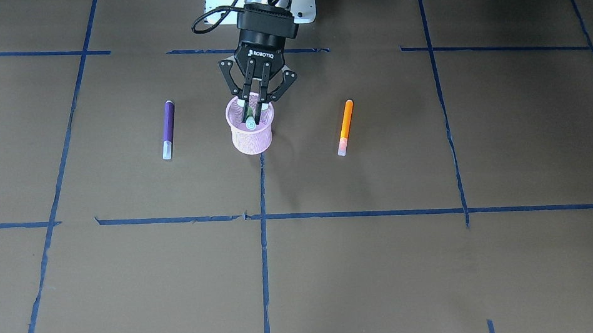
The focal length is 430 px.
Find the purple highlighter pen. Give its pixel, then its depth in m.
(169, 121), 0.902 m
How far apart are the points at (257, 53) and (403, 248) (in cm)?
45.0
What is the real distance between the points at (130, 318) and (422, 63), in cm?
81.3
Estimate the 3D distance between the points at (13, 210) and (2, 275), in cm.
12.1
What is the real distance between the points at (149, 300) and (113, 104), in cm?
42.3
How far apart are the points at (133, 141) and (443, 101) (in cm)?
67.5
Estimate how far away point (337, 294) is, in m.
0.781
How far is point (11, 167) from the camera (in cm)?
85.0
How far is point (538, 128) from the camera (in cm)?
94.7
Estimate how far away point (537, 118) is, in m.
0.957
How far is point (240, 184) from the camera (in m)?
0.858
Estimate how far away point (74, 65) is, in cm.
95.7
